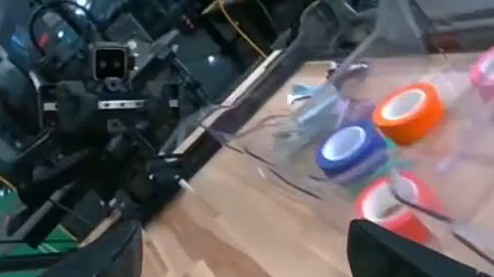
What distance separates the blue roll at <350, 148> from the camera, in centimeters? 39
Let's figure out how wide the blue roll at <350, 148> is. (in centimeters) 6
